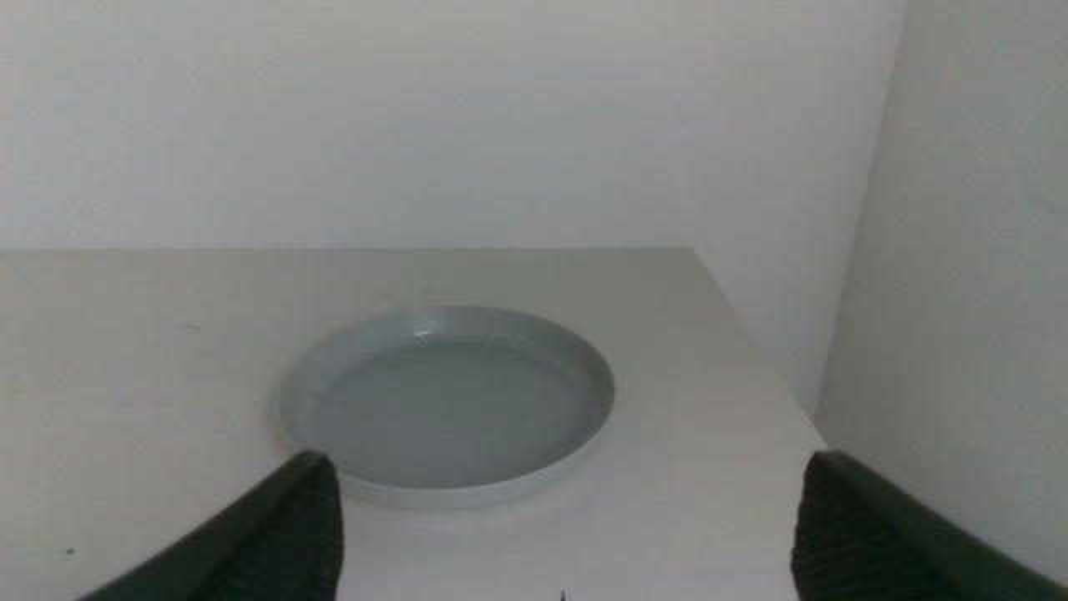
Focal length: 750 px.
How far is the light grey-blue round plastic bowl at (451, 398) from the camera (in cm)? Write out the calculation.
Physical size ≈ 18.1 cm
Opposite edges: (279, 408), (609, 408)
Apparent size = 609 - 279 = 330 px
Distance = focal length × physical size / apparent size = 750 × 18.1 / 330 = 41.1 cm
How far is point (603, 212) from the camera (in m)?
0.64
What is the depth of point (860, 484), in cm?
10.1
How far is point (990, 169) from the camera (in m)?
0.49
